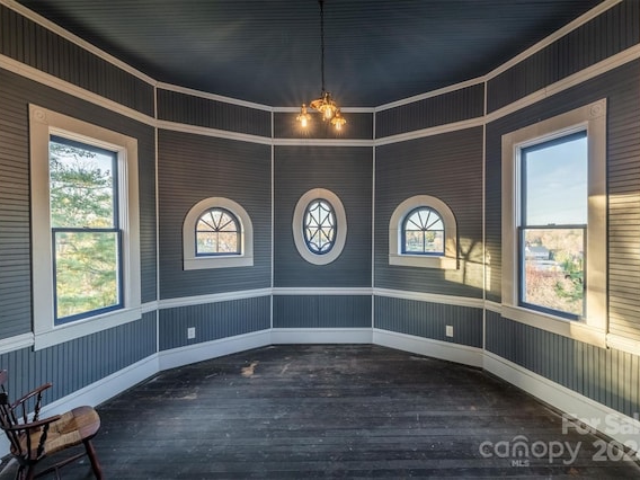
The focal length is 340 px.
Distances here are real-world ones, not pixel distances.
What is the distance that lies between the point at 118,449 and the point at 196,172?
289 centimetres

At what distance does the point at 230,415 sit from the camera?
2.95 m

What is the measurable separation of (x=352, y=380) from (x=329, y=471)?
56.0 inches

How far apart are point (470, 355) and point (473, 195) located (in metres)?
1.90

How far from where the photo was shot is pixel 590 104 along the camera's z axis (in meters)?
2.73

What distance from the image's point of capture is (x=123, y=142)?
3432 millimetres

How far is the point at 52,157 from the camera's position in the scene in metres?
2.87

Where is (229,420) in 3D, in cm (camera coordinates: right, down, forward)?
(-77, 154, 286)

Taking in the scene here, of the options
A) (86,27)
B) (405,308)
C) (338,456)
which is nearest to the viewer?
(338,456)

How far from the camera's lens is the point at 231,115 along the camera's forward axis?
439 cm

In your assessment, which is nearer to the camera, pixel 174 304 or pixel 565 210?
pixel 565 210

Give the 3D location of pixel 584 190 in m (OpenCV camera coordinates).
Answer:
(2.20, -0.41, 2.83)

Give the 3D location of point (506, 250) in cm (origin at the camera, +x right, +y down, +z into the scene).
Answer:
(196, 11, 355)

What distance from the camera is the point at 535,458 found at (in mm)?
2403

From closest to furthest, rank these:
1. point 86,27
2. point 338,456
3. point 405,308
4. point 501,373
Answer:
point 338,456 → point 86,27 → point 501,373 → point 405,308

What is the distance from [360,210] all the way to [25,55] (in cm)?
373

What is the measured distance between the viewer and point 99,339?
3.20 metres

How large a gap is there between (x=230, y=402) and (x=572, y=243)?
3403mm

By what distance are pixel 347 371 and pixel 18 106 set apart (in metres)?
3.88

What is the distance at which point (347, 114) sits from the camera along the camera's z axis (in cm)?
475

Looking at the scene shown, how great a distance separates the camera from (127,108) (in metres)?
3.50

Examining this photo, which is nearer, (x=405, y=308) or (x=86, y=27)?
(x=86, y=27)

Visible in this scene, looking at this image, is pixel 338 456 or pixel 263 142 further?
pixel 263 142
